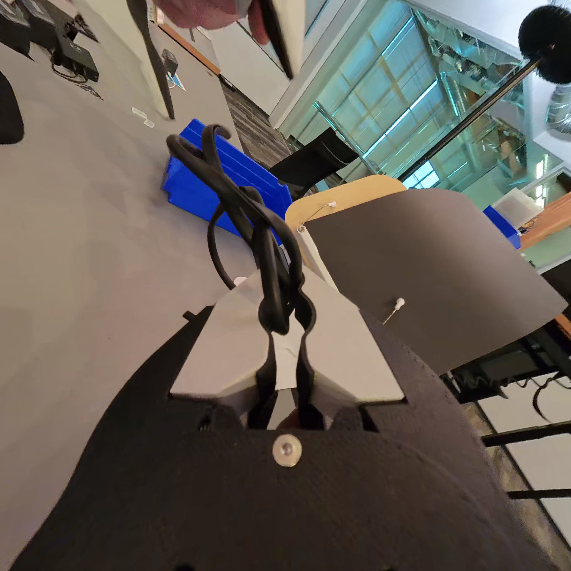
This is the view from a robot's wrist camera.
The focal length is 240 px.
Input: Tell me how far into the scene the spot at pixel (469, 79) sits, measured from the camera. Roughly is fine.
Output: About 402cm.
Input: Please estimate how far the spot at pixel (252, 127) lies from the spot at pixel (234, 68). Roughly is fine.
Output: Looks like 119cm.
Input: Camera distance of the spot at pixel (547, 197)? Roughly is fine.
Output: Maybe 302cm.
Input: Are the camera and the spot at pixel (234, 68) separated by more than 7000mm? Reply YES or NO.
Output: NO
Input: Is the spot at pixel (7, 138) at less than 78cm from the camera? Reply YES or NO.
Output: YES
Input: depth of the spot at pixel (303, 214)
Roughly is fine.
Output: The spot at pixel (303, 214) sits about 42cm away.
